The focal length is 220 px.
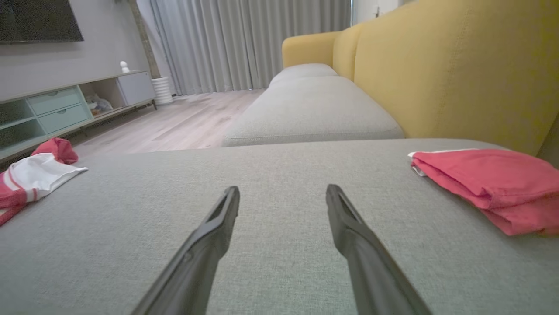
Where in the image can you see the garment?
(31, 174)

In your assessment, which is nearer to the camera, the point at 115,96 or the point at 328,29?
the point at 115,96

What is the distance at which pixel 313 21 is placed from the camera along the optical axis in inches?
119.50

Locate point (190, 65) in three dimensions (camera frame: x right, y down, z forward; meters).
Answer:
(-1.469, -1.796, 3.503)

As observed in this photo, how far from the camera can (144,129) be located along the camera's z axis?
6.796ft

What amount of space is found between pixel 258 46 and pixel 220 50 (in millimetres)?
611

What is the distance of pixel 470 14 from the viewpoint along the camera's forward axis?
16.68 inches

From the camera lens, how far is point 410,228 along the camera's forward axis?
0.23 m

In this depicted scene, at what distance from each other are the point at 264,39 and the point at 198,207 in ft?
11.80

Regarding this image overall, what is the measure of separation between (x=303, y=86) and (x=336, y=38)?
5.136 ft

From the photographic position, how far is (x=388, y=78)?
79.0 centimetres

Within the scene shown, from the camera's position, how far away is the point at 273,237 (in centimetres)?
22.9

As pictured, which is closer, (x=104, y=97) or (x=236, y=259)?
(x=236, y=259)

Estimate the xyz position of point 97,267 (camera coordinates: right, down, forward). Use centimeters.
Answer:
(-19.0, 9.6, 21.8)

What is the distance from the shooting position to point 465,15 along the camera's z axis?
430 mm

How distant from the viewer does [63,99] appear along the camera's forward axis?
1.74m

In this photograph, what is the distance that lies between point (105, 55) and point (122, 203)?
3150 mm

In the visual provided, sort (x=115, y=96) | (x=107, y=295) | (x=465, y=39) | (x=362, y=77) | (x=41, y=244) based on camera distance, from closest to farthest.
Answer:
(x=107, y=295), (x=41, y=244), (x=465, y=39), (x=362, y=77), (x=115, y=96)
